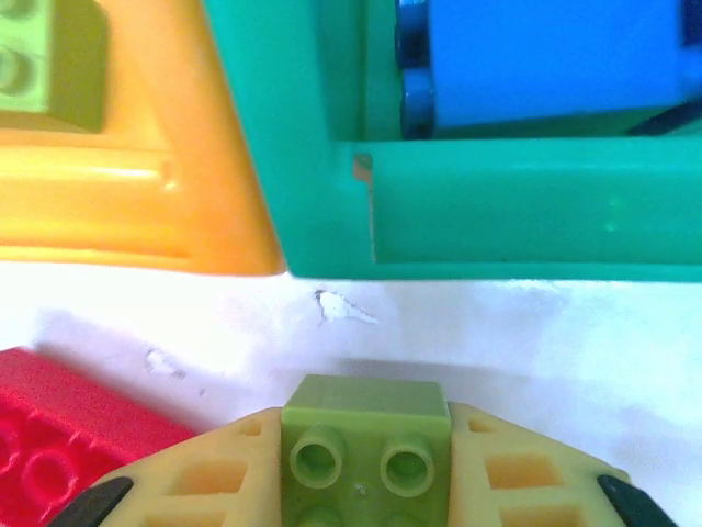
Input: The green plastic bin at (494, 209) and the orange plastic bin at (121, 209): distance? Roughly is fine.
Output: approx. 6 cm
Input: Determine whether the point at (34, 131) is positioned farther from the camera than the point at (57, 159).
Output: yes
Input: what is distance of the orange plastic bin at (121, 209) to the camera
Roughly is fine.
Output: approx. 7 cm
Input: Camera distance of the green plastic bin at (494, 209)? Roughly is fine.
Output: approx. 6 cm
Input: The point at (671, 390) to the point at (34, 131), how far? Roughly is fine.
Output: approx. 17 cm
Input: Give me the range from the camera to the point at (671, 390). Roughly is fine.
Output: approx. 10 cm
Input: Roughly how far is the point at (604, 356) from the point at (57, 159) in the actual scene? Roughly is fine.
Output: approx. 12 cm
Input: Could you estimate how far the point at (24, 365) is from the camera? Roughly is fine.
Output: approx. 11 cm
